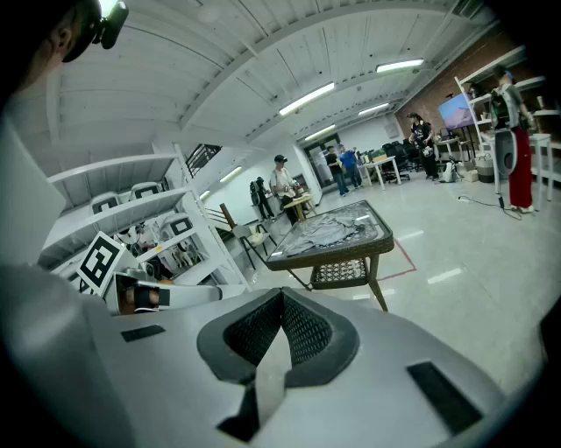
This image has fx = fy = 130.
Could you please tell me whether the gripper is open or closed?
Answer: The gripper appears to be closed, with its dark fingertips meeting at the tip.
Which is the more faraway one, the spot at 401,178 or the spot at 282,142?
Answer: the spot at 282,142
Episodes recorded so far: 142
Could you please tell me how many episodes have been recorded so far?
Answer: 142 episodes
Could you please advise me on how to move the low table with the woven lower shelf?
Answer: Clear anything loose off the top first, then lift it by its sturdy frame with a helper rather than dragging it.
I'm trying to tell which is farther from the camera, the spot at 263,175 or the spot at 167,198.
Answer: the spot at 263,175
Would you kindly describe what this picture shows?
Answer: A wide-angle view over a gripper shows a bright workshop-like room with a low table, white shelving, and several people standing in the background.
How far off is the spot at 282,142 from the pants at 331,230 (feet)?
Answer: 15.3 feet
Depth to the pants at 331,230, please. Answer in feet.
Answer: 2.2 feet
